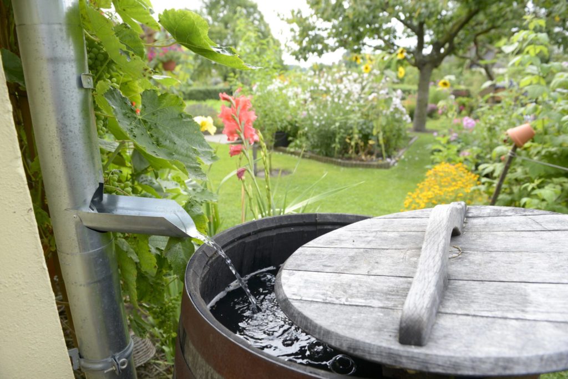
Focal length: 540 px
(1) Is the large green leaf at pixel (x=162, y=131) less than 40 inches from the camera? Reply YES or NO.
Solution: YES.
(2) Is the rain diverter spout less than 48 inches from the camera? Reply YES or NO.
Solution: YES.
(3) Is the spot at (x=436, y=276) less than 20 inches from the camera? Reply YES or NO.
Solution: NO.
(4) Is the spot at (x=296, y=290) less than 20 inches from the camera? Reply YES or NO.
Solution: NO.
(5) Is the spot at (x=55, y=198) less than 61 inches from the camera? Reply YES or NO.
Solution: YES.
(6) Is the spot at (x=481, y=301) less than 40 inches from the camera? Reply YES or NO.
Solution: YES.
